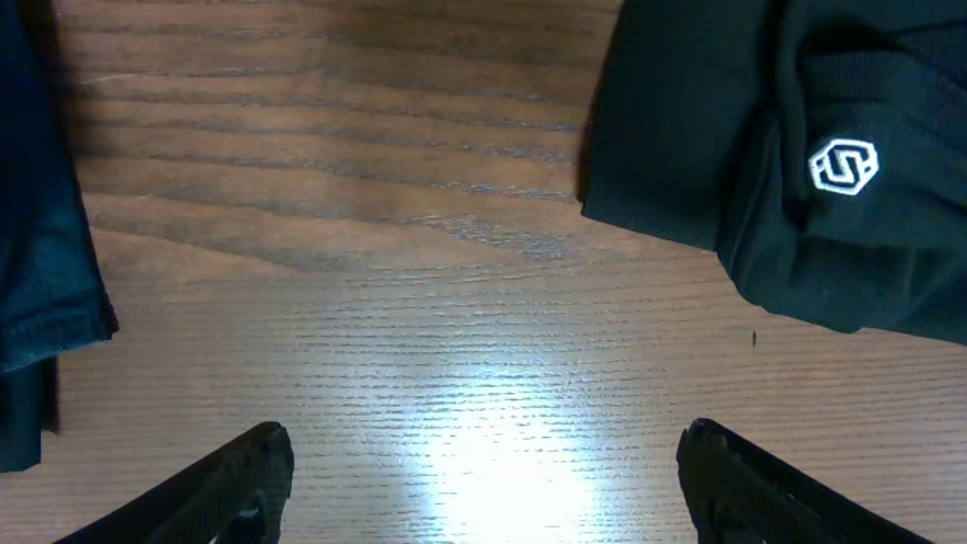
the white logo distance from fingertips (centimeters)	14
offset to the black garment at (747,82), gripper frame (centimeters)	9 right / 6 up / 11 forward
